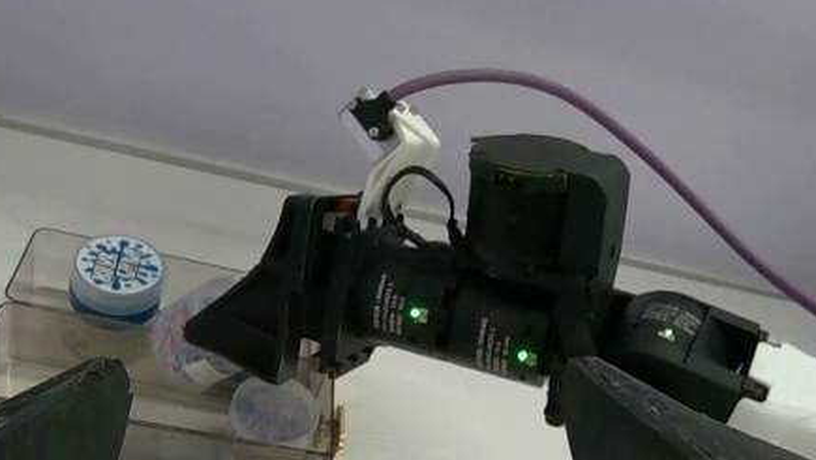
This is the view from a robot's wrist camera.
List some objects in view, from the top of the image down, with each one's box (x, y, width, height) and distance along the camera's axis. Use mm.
clear plastic organizer tray: [6, 227, 228, 83]; 516 mm
blue and white round container: [69, 235, 96, 90]; 503 mm

